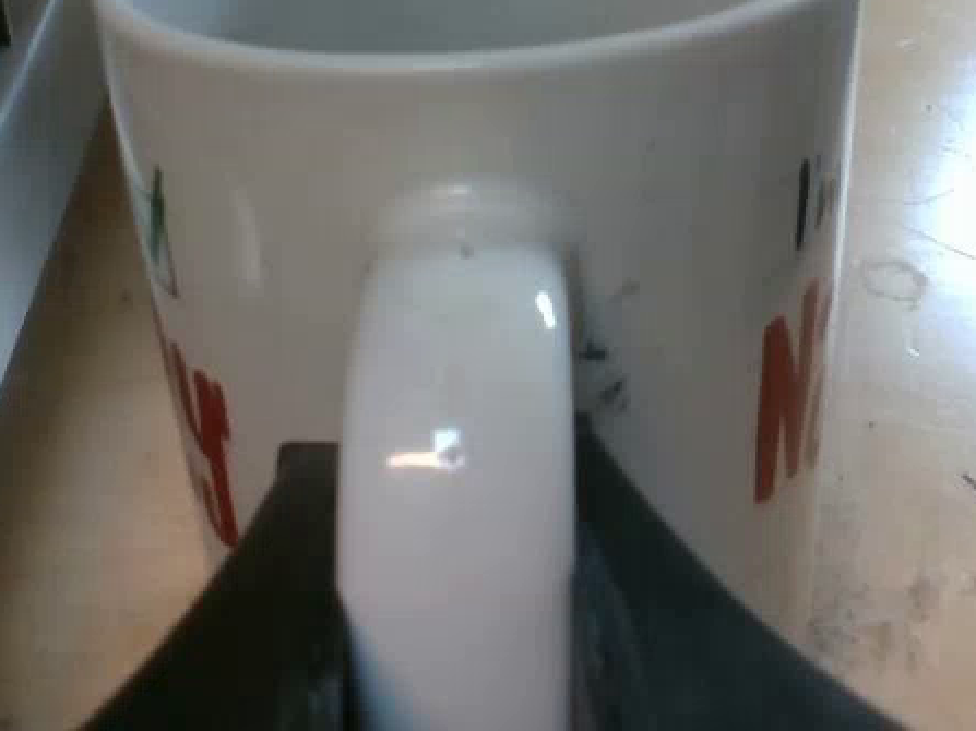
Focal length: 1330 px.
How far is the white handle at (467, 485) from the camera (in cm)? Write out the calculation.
Real span ≈ 1.6 cm
Edges: (337, 485), (575, 485)
Span in the image = 575 - 337 = 238 px
Depth = focal length · real span / span in the image = 1330 · 1.6 / 238 = 8.9 cm
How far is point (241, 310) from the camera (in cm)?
13.2
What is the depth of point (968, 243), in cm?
26.8
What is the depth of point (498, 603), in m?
0.085
